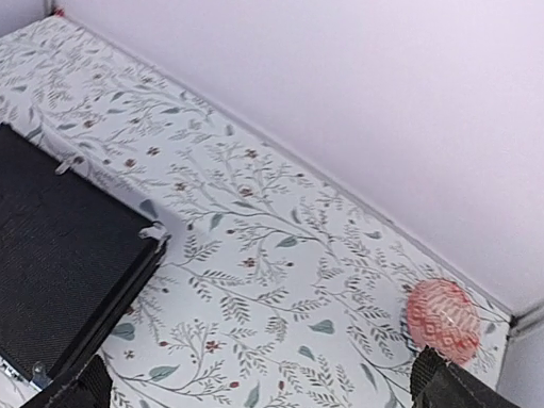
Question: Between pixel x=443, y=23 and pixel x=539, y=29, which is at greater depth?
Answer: Pixel x=443, y=23

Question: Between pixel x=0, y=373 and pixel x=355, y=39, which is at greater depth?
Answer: Pixel x=355, y=39

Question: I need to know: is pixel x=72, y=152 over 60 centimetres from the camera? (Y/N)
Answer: N

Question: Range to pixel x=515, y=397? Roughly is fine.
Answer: 40 centimetres

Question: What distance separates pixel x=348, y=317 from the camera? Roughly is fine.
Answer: 42 centimetres

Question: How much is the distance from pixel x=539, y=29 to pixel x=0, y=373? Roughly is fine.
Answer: 66 centimetres

